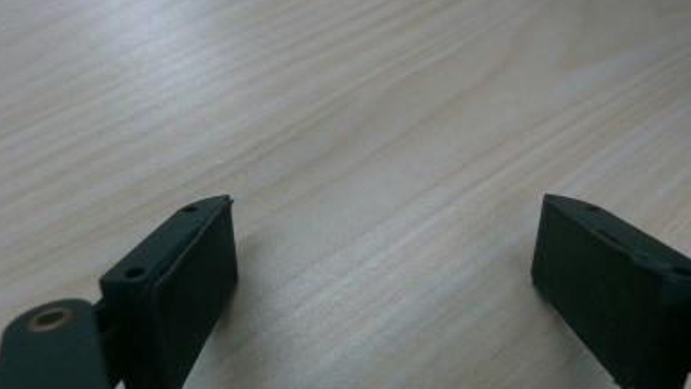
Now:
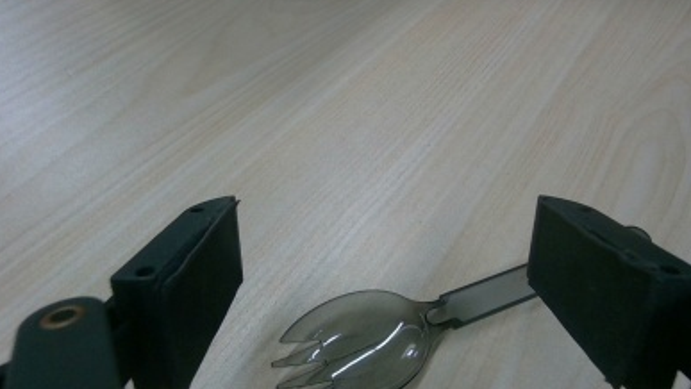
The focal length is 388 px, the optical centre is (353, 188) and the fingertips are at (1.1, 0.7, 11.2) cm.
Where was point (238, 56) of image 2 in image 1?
[621, 31]
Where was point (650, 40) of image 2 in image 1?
out of view
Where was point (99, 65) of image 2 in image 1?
[452, 8]
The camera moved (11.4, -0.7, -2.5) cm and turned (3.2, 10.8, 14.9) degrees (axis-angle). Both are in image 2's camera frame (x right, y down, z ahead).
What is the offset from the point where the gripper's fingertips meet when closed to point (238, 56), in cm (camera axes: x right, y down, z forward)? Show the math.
In image 1: (621, 31)
Lens distortion: small
Without the rotation = (621, 31) rotated by (-3.2, -10.8, -14.9) degrees = (481, 21)
Disparity in x = 481 − 238 = 243 px
Pixels from centre = 481 − 353 = 128 px
Depth = (focal length × move right − pixels from centre × move ahead) ÷ disparity = (388 × 11.4 − 128 × (-2.5)) ÷ 243 = (4423.2 − (-320)) ÷ 243 = 4743.2 ÷ 243 = 19.5 cm
Right of the camera = (x − centre x) × depth ÷ focal length = (238 − 353) × 19.5 ÷ 388 = -5.8 cm
Down from the camera = (y − centre y) × depth ÷ focal length = (56 − 188) × 19.5 ÷ 388 = -6.6 cm
From the fingertips = (right, down, depth) − fingertips = (-5.8, -6.6, 19.5) − (1.1, 0.7, 11.2) = (-6.9, -7.3, 8.3) cm
Would closing now pinch that exact spot? no
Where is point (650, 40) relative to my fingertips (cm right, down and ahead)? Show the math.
In image 1: out of view, so can't triangulate
Depth by eye ≈ 21.8 cm
Right of the camera ≈ 16.9 cm
Down from the camera ≈ -8.5 cm
From the fingertips = (right, down, depth) − fingertips = (16.9, -8.5, 21.8) − (1.1, 0.7, 11.2) = (15.8, -9.2, 10.6) cm
Would closing now pinch that exact spot? no
